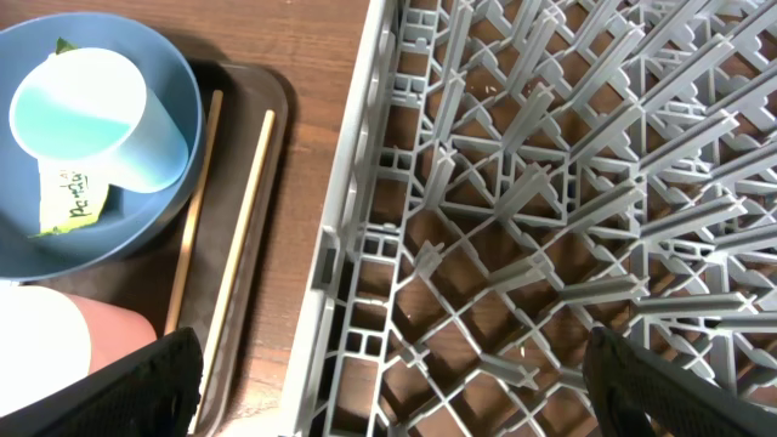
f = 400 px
You're looking through the wrist camera. How would you move to aim straight at the cup near column 92, row 125?
left: 0.199 meters, up: 0.018 meters
Along the gripper's forward direction, how far do the fingertips have left to the cup near column 92, row 125?
0.192 meters
How far do the fingertips need to slide left or right to match up with the yellow snack wrapper near column 74, row 192?
left: 0.231 meters
Left of the end effector or right of it, where's the dark blue plate near column 37, row 259?
left
How far past the fingertips, in the pointing direction, is the dark blue plate near column 37, row 259?
0.159 meters
